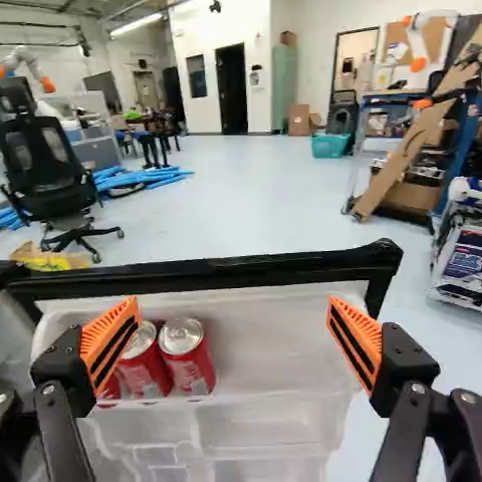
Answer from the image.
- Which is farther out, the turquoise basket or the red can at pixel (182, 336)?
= turquoise basket
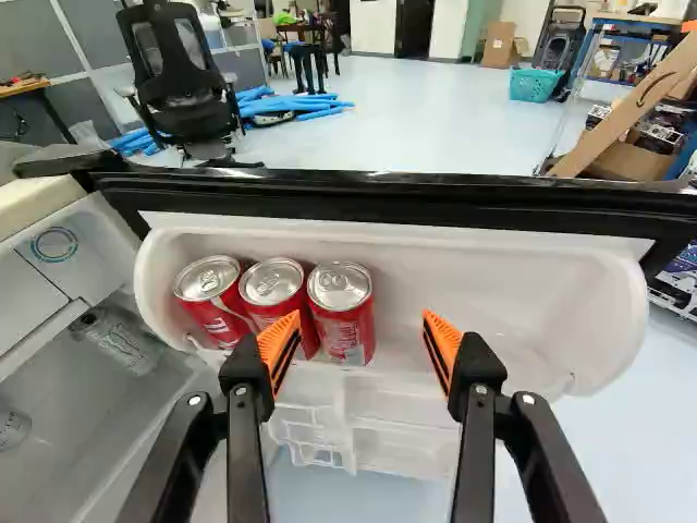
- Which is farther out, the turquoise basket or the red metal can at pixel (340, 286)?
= turquoise basket
